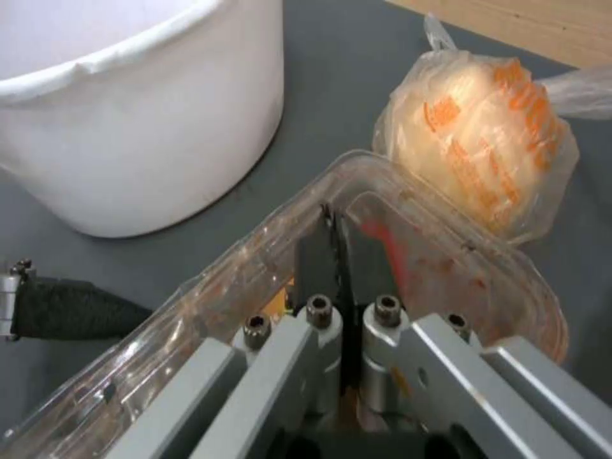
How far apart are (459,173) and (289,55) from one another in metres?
0.210

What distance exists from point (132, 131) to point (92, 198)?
0.045 metres

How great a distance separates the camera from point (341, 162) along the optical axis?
205 millimetres

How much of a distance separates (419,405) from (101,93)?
0.149 meters

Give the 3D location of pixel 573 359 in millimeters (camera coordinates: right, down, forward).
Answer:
(112, 41, 130)

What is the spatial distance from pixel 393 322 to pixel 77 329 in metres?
0.156

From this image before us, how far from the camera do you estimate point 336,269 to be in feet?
0.370

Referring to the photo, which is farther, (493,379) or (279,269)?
(279,269)

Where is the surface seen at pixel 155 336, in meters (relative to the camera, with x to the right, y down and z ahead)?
(-0.077, 0.041, 0.157)

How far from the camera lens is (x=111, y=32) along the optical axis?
28.3 centimetres

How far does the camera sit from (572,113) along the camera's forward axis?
0.168 meters

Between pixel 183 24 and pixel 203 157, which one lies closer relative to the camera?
pixel 183 24

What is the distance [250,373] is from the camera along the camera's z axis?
0.069 metres

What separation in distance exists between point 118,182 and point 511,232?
202 millimetres

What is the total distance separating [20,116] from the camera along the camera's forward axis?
0.423 feet

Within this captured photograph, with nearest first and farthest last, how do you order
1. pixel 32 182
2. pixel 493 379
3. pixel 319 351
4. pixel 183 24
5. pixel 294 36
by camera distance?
1. pixel 493 379
2. pixel 319 351
3. pixel 183 24
4. pixel 32 182
5. pixel 294 36

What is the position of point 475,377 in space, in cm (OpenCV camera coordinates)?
(3.6, 2.4, 6.6)

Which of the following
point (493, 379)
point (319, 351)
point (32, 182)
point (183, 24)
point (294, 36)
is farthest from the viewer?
point (294, 36)

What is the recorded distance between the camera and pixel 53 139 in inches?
5.45

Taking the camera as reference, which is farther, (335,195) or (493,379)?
(335,195)

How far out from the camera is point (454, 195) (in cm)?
14.6

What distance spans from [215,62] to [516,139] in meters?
0.146

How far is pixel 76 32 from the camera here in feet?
0.870
